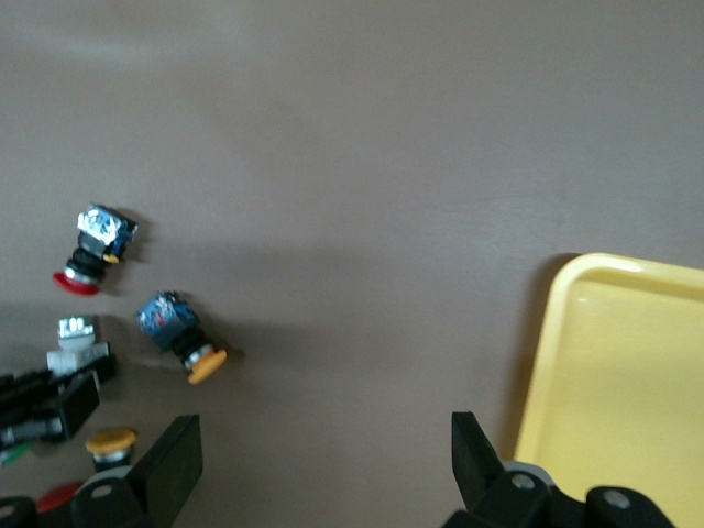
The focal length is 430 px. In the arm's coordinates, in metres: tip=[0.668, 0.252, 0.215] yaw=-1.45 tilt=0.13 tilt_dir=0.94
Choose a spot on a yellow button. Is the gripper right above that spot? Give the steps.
Yellow button: at (209, 363)
Spot straight below the gripper: (364, 326)
Gap right in the image ≈ -0.129 m
Gap up in the image ≈ -0.026 m
Image right, in the arm's axes = (cos(yaw), sin(yaw)) = (cos(-1.45), sin(-1.45)) = (0.121, -0.993)
Image up, in the arm's axes = (-sin(yaw), cos(yaw)) = (0.993, 0.121)
Move = gap right × image right + gap up × image up = -0.129 × (0.121, -0.993) + (-0.026) × (0.993, 0.121) = (-0.041, 0.125) m
Goal = tip + move = (0.668, 0.252) + (-0.041, 0.125) = (0.627, 0.377) m
Length of the move = √((-0.041)² + 0.125²) = 0.132 m
Lined up (within 0.02 m)? 0.132 ≥ 0.02, so no
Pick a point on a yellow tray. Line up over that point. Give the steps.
Yellow tray: at (614, 413)
Spot straight below the gripper: (364, 326)
Gap right in the image ≈ 0.215 m
Gap up in the image ≈ -0.077 m
Image right, in the arm's axes = (cos(yaw), sin(yaw)) = (cos(-1.45), sin(-1.45)) = (0.121, -0.993)
Image up, in the arm's axes = (-sin(yaw), cos(yaw)) = (0.993, 0.121)
Move = gap right × image right + gap up × image up = 0.215 × (0.121, -0.993) + (-0.077) × (0.993, 0.121) = (-0.050, -0.223) m
Goal = tip + move = (0.668, 0.252) + (-0.050, -0.223) = (0.618, 0.029) m
Length of the move = √((-0.050)² + (-0.223)²) = 0.229 m
Lined up to begin with (within 0.02 m)? 0.229 ≥ 0.02, so no
